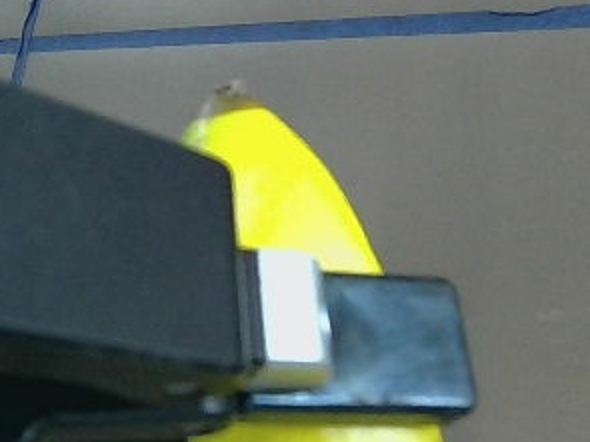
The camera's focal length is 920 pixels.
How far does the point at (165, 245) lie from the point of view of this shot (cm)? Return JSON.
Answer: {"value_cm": 10.7}
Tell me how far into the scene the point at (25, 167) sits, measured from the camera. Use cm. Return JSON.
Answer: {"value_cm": 9.8}
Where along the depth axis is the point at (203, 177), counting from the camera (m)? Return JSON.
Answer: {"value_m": 0.114}
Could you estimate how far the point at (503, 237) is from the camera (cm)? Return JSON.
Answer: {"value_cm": 37.3}
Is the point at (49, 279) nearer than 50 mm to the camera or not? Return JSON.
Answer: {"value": false}
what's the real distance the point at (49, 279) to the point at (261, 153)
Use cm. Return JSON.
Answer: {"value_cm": 6.1}
